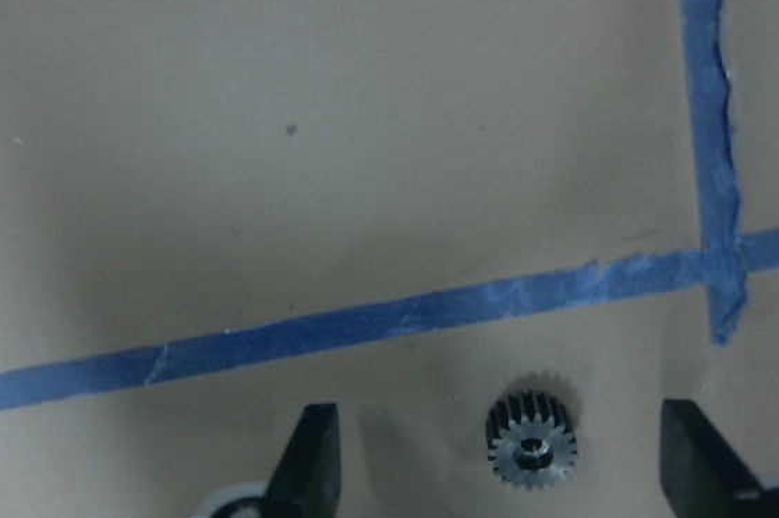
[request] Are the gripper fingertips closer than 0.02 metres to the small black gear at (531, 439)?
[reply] Yes.
